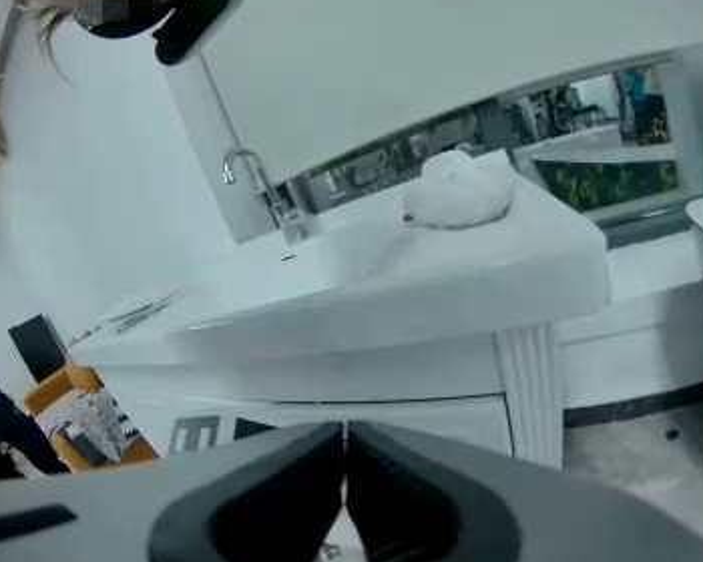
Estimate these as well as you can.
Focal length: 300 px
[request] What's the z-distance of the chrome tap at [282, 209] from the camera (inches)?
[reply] 28.0 inches.
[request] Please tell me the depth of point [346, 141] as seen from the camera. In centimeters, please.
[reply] 82.7 centimeters.
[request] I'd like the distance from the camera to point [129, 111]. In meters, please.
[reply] 0.827 meters.
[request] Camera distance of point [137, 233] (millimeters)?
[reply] 1077 millimeters.
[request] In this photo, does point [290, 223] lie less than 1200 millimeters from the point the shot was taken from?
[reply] Yes.
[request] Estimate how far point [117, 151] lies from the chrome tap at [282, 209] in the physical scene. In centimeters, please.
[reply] 82.2 centimeters.
